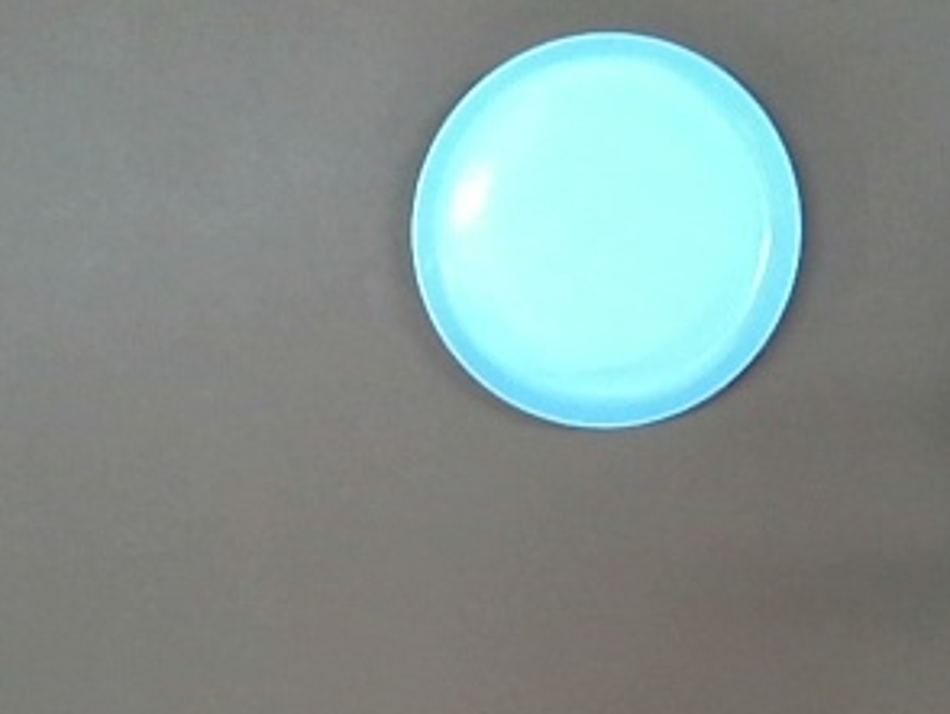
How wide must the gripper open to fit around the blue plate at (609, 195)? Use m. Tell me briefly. Approximately 0.184 meters.
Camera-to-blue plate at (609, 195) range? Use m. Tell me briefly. Looks like 0.609 meters.
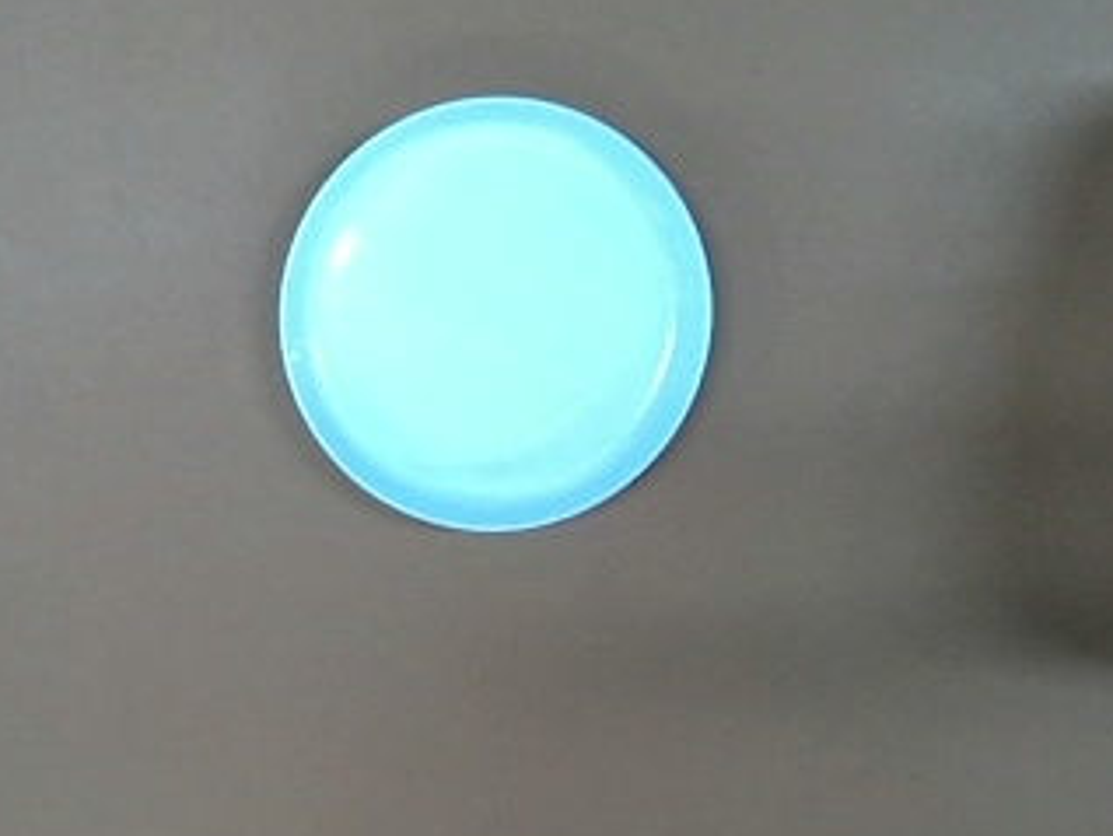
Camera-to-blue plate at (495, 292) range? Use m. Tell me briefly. Looks like 0.597 meters.
